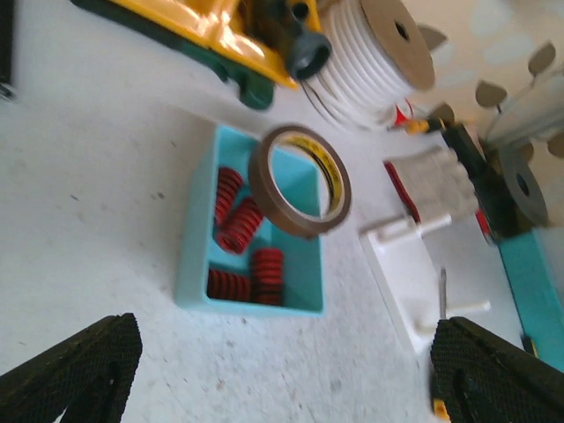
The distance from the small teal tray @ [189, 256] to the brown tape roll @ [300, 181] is 0.134 m.
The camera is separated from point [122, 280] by 0.261 m.
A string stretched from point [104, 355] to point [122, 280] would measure 0.204 m.
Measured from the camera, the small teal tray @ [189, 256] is 0.264 m away.
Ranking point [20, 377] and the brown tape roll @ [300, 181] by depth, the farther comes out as the brown tape roll @ [300, 181].
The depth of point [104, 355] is 0.076 m.
